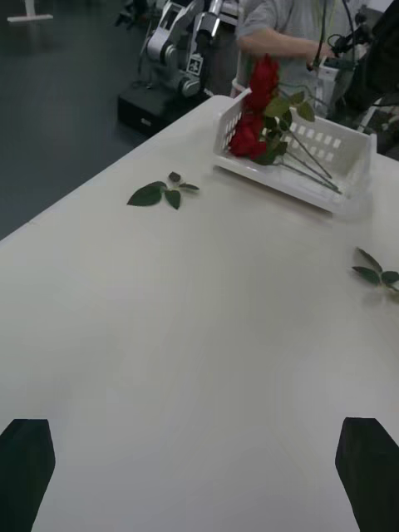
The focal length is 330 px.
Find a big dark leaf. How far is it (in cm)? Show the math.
Position in the image: (370, 276)
Opposite edges: (353, 267), (379, 280)
Span in the image = sqrt((379 - 353)^2 + (280 - 267)^2) = 29 px
Real span ≈ 5.4 cm
Distance from the camera = focal length * real span / span in the image = 330 * 5.4 / 29 = 61.4 cm
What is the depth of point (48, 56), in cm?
310.0
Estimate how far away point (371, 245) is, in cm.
70.3
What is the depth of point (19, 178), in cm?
186.5
